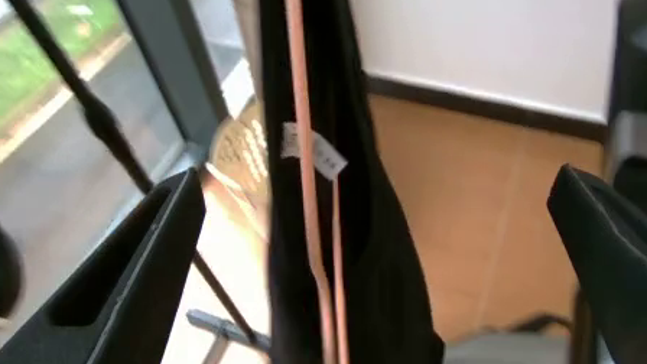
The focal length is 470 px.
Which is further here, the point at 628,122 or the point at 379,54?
the point at 379,54

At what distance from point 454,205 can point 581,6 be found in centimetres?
63.5

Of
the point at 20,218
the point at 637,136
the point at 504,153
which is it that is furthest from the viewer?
the point at 504,153

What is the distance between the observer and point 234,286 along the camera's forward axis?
4.407ft

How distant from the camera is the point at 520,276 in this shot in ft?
4.119

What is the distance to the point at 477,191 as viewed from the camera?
4.747 feet

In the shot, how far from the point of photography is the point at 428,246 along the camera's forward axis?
1.353 m

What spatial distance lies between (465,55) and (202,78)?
793 millimetres

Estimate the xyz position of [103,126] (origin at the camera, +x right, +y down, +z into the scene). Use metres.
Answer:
(-0.271, -0.068, 0.591)

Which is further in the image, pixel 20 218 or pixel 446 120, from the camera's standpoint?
pixel 446 120

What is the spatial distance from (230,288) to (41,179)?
1.825 ft

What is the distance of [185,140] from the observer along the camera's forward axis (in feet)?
5.301

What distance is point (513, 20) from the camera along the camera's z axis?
130.2 centimetres

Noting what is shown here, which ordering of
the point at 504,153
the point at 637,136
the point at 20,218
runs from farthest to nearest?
1. the point at 504,153
2. the point at 20,218
3. the point at 637,136

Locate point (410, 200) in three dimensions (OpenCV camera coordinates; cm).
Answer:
(27.4, 5.6, 146.1)

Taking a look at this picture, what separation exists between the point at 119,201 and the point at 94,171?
0.462ft

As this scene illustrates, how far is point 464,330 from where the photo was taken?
46.63 inches

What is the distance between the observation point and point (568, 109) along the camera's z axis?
1435 millimetres

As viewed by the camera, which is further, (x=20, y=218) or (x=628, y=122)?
(x=20, y=218)

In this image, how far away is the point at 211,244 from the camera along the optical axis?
144.1cm

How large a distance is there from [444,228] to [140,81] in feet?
3.212

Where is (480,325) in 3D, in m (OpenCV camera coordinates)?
(0.408, 0.374, 1.186)

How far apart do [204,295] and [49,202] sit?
465 mm
